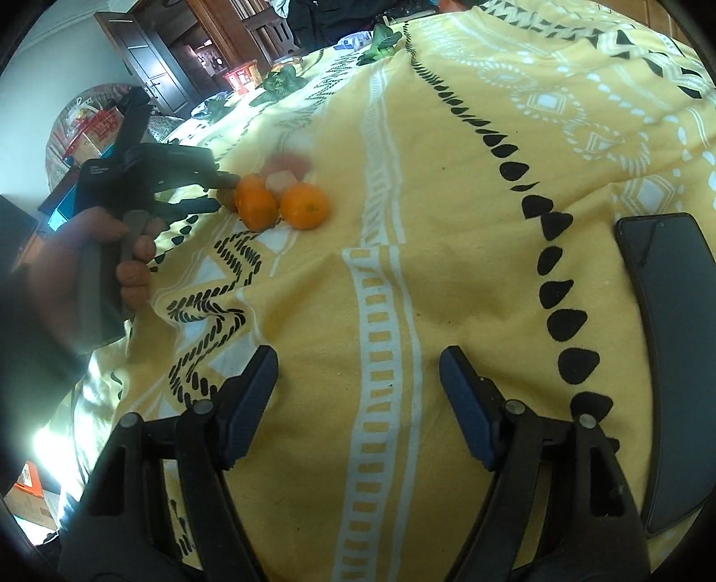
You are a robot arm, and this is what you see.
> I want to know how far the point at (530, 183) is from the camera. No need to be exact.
Approximately 12cm
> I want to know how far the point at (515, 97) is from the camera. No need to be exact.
Approximately 18cm
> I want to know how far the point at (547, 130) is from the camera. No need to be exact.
Approximately 14cm
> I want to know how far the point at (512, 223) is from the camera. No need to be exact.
Approximately 11cm
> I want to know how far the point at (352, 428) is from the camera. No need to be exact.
Approximately 10cm
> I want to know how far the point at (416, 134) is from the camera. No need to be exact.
Approximately 18cm
